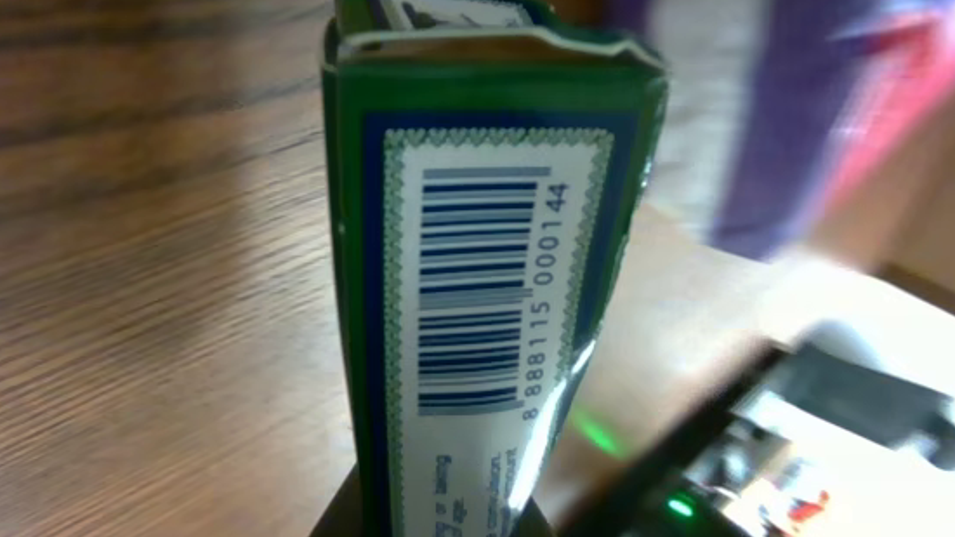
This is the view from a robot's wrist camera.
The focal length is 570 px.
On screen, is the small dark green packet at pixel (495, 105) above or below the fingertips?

above

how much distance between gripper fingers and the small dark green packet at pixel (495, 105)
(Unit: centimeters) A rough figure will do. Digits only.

7

